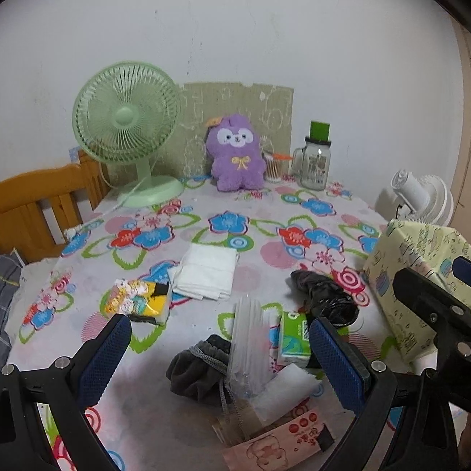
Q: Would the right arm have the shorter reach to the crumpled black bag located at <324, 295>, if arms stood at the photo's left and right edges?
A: Yes
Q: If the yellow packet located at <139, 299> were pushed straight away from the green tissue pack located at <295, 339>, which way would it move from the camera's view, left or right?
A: Left
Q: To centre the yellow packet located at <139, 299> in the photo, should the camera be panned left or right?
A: Left
